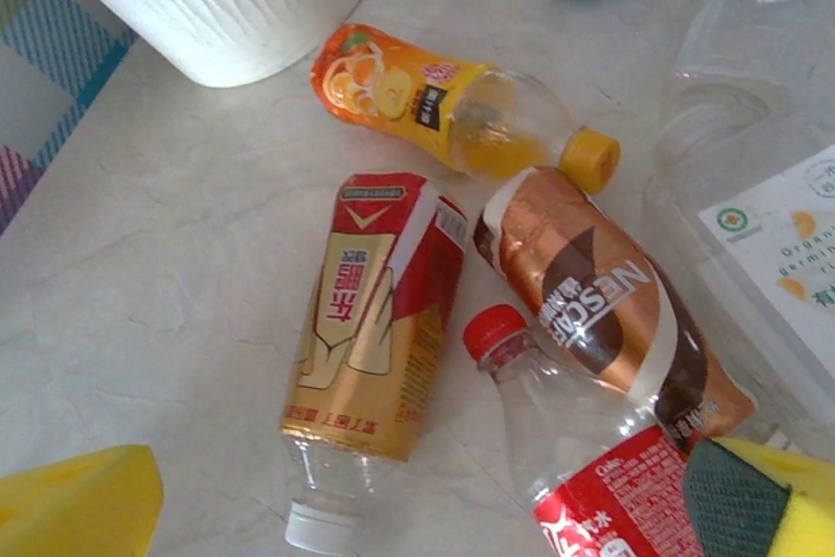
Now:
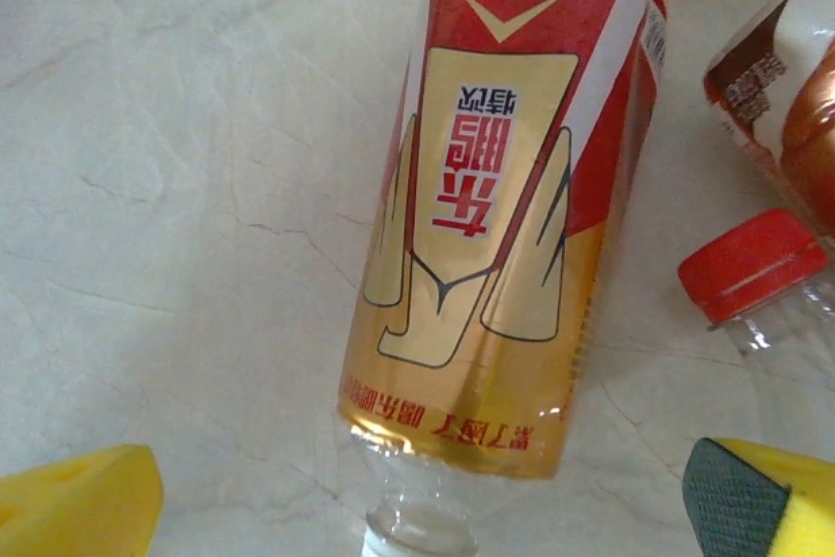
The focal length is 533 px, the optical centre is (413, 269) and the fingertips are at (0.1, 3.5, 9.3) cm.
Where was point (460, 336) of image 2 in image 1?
[336, 371]
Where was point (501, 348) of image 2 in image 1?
[357, 377]
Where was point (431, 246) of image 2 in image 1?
[325, 328]
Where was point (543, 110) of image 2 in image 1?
[379, 259]
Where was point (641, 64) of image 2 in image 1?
[438, 236]
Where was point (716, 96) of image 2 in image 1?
[479, 251]
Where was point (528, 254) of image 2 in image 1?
[371, 329]
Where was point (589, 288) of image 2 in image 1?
[411, 349]
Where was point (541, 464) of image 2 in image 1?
[384, 444]
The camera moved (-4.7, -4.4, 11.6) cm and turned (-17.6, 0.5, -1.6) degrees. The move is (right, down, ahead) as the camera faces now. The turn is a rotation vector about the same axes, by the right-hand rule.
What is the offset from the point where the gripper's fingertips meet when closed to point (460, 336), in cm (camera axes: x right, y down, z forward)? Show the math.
In image 1: (336, 371)
Lens distortion: small
Without the rotation = (336, 371) rotated by (17.6, -0.5, 1.6) degrees = (332, 204)
Disparity in y = 204 - 336 = -132 px
Pixels from centre = 204 - 269 = -65 px
Depth = (focal length · move down - pixels from centre · move ahead) / disparity = (533 · (-4.4) - (-65) · 11.6) / (-132) = (-2345.2 - (-754)) / (-132) = -1591.2 / (-132) = 12.1 cm
Right of the camera = (x - centre x) · depth / focal length = (460 - 413) · 12.1 / 533 = 1.1 cm
Down from the camera = (y - centre y) · depth / focal length = (336 - 269) · 12.1 / 533 = 1.5 cm
Offset = (right, down, depth) - fingertips = (1.1, 1.5, 12.1) - (0.1, 3.5, 9.3) = (1.0, -2.0, 2.8) cm
Between the fingers? no
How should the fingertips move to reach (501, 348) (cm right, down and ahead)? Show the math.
In image 1: (357, 377)
Lens distortion: small
Without the rotation = (357, 377) rotated by (17.6, -0.5, 1.6) degrees = (352, 210)
Disparity in x = 352 - 501 = -149 px
Pixels from centre = 352 - 413 = -61 px
Depth = (focal length · move right - pixels from centre · move ahead) / disparity = (533 · (-4.7) - (-61) · 11.6) / (-149) = (-2505.1 - (-707.6)) / (-149) = -1797.5 / (-149) = 12.1 cm
Right of the camera = (x - centre x) · depth / focal length = (501 - 413) · 12.1 / 533 = 2.0 cm
Down from the camera = (y - centre y) · depth / focal length = (348 - 269) · 12.1 / 533 = 1.8 cm
Offset = (right, down, depth) - fingertips = (2.0, 1.8, 12.1) - (0.1, 3.5, 9.3) = (1.9, -1.7, 2.8) cm
Between the fingers? no
